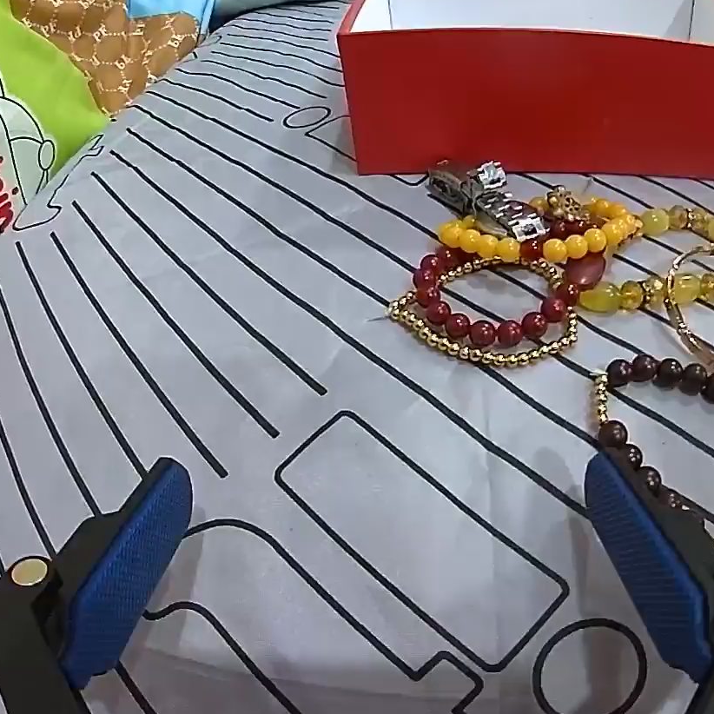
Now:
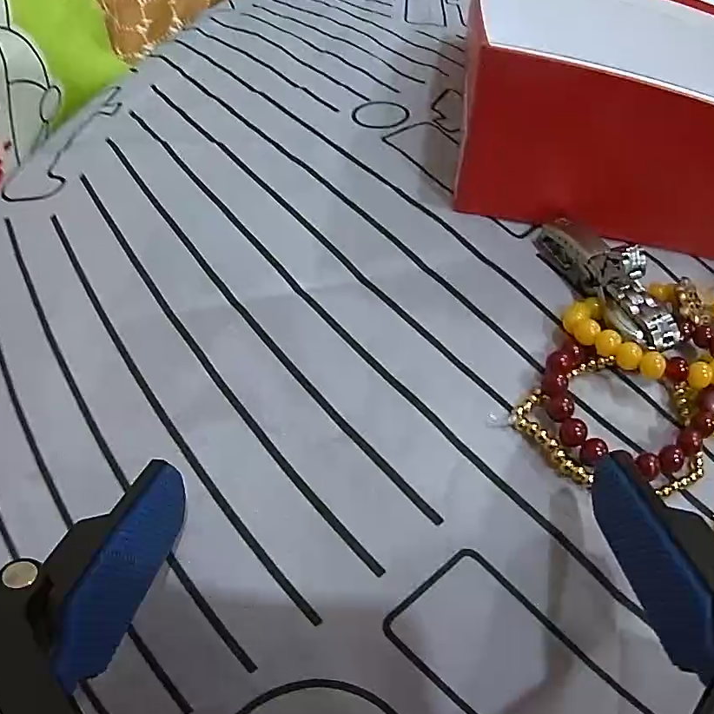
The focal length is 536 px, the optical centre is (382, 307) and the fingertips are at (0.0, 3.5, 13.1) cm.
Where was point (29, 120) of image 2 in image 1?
[30, 169]
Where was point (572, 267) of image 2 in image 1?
[457, 198]
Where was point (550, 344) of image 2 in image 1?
[432, 256]
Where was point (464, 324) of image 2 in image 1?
[357, 252]
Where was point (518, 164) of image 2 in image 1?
[400, 124]
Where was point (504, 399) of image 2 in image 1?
[384, 298]
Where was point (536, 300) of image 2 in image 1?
[422, 227]
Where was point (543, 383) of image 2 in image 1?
[415, 280]
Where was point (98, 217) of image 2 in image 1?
[86, 228]
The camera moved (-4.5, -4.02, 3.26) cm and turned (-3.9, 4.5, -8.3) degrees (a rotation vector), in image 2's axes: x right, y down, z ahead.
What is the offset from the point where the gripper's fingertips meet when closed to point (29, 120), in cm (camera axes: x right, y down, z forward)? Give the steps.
Same point in image 1: (30, 169)
Lens distortion: too large to triangulate
Estimated depth ≈ 21.3 cm
Right of the camera ≈ -17.7 cm
Down from the camera ≈ -9.4 cm
From the fingertips = (right, down, depth) - fingertips = (-17.7, -9.4, 21.3) - (0.0, 3.5, 13.1) = (-17.7, -12.9, 8.2) cm
If I closed now, would that point be between the fingertips? no
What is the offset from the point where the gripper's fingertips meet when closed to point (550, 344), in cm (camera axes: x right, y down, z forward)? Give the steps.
Same point in image 1: (432, 256)
Lens distortion: small
Without the rotation = (432, 256) rotated by (3.9, -4.5, 8.3) degrees = (400, 224)
Disparity in x = 400 - 550 = -150 px
Pixels from centre = 400 - 382 = 18 px
Depth = (focal length · move right - pixels from centre · move ahead) / disparity = (536 · (-4.5) - 18 · 3.26) / (-150) = (-2412 - 58.68) / (-150) = -2470.68 / (-150) = 16.5 cm
Right of the camera = (x - centre x) · depth / focal length = (550 - 382) · 16.5 / 536 = 5.2 cm
Down from the camera = (y - centre y) · depth / focal length = (344 - 307) · 16.5 / 536 = 1.1 cm
From the fingertips = (right, down, depth) - fingertips = (5.2, 1.1, 16.5) - (0.0, 3.5, 13.1) = (5.2, -2.4, 3.4) cm
If I closed now, would that point be between the fingertips? no
